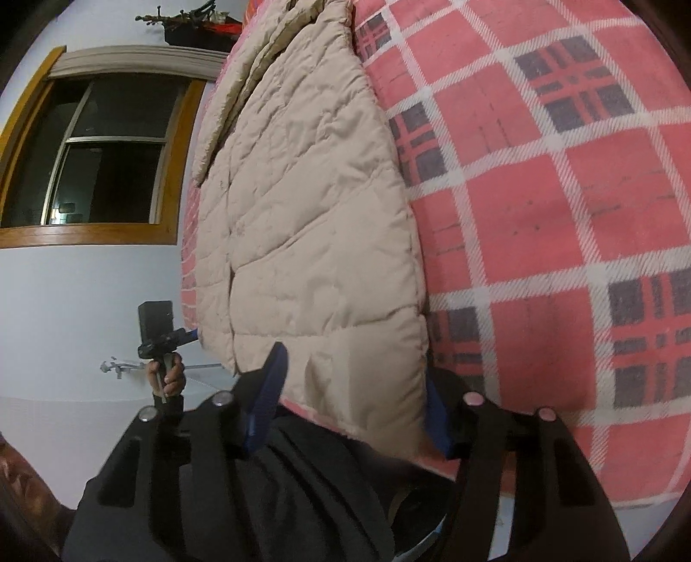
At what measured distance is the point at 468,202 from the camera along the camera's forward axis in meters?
0.100

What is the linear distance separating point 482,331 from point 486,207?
0.168 feet

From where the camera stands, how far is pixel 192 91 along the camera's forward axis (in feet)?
4.792

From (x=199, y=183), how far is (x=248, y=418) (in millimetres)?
491

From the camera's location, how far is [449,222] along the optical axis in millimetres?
108

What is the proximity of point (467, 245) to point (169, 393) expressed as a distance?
49.4 cm

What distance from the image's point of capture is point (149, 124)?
1.338 m

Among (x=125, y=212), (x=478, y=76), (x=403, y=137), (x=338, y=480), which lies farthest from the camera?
(x=125, y=212)

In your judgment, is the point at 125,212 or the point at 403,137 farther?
the point at 125,212

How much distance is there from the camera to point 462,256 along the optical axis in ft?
0.343

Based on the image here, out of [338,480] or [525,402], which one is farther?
[338,480]

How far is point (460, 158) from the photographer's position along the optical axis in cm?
9.9

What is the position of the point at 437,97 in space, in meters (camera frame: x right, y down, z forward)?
(0.044, -0.092, 0.100)

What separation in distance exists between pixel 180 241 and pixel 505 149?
187.3 cm

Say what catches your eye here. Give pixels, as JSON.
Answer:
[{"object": "dark window", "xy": [99, 147]}]

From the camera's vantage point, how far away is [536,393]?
7.9 centimetres

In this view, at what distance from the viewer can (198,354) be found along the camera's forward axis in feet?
4.727

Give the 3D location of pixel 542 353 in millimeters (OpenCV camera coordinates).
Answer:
(74, 26, 79)
